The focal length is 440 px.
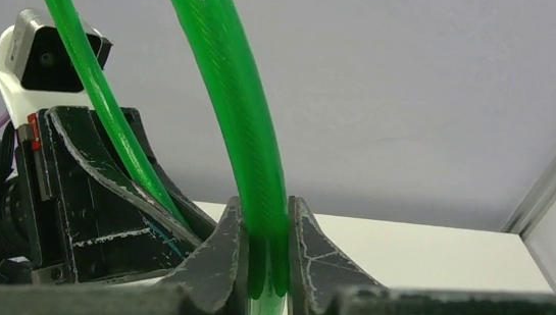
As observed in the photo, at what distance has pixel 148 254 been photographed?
22.1 centimetres

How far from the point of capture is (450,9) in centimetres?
56.8

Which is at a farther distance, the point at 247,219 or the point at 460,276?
the point at 460,276

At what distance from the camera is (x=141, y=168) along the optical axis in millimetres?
231

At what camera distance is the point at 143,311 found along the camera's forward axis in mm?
34

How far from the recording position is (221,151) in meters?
0.697

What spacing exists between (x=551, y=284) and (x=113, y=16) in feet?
2.583

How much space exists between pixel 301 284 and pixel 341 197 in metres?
0.703

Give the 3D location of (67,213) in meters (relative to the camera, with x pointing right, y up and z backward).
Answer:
(-0.111, -0.030, -0.233)

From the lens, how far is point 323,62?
60.8cm

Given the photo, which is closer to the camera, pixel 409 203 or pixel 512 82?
pixel 512 82

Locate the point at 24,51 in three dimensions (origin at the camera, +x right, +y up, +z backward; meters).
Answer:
(-0.138, 0.058, -0.238)

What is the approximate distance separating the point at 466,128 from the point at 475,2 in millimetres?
203

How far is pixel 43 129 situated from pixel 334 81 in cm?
45.2

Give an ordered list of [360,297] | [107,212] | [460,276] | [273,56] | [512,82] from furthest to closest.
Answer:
[460,276], [512,82], [273,56], [107,212], [360,297]

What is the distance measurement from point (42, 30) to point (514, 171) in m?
0.746

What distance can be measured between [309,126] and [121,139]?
0.469 meters

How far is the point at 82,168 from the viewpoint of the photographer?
240 millimetres

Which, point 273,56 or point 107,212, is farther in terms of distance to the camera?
point 273,56

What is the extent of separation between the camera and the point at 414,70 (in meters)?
0.622

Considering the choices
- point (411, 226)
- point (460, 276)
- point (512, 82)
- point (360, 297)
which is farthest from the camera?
point (411, 226)

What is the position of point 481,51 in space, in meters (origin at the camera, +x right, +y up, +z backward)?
(0.281, 0.147, -0.608)

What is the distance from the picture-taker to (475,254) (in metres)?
0.736
